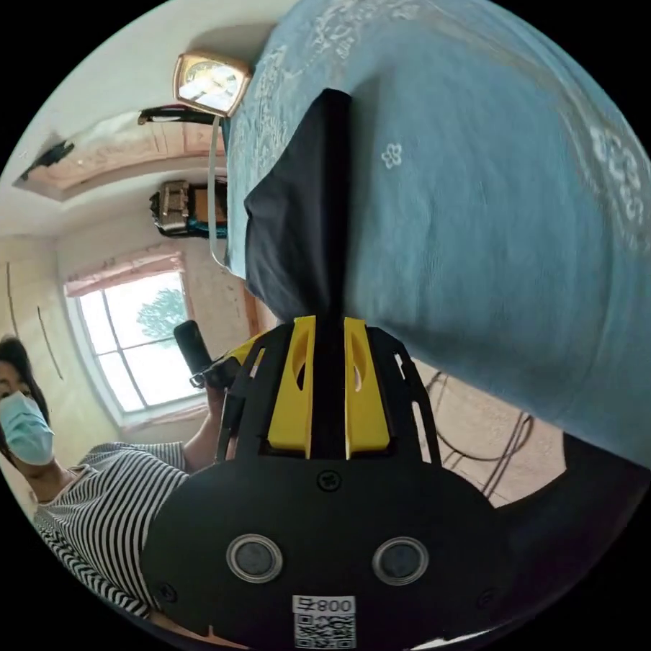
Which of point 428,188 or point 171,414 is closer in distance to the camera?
point 428,188

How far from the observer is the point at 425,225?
0.438ft

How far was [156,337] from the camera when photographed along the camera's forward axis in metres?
2.957

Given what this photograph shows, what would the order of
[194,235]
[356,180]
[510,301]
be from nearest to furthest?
[510,301], [356,180], [194,235]

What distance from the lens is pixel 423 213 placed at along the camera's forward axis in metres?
0.132

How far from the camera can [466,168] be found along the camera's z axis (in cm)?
9.2

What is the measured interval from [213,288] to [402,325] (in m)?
3.657

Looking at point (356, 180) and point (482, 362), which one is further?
point (356, 180)

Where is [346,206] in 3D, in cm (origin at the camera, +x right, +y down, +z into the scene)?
(2.2, -12.9, 19.8)

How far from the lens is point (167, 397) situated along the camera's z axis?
11.102 feet

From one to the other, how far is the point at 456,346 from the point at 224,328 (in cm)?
389.3

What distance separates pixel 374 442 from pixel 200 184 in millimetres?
3078

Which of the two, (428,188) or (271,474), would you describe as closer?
(271,474)

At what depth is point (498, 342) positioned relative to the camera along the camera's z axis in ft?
0.345

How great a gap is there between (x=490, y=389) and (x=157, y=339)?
4.311 meters

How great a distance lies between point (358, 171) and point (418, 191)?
0.078m

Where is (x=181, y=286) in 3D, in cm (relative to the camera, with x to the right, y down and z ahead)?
(-244.5, -64.8, 289.7)

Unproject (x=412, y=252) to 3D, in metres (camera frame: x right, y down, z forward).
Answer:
(0.071, -0.060, 0.150)

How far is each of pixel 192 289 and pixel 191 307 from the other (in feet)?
1.067

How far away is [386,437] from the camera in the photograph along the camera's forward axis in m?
0.061

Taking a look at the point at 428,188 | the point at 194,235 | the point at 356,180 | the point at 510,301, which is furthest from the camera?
the point at 194,235

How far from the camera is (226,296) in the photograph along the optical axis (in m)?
3.336

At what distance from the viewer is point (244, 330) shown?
3.712 meters
